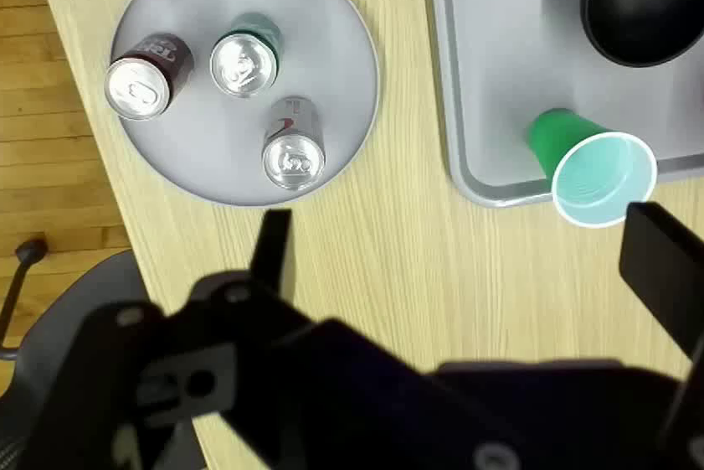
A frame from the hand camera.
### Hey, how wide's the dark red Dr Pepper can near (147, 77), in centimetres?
Approximately 5.2cm.

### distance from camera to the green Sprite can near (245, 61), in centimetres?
About 49.8cm from the camera.

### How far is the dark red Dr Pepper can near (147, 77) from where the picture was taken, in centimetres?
The camera is 50.0cm from the dark red Dr Pepper can near (147, 77).

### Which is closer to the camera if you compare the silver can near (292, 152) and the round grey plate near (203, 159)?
The silver can, I think.

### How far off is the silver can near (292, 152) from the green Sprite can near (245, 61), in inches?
The distance is about 3.5in.

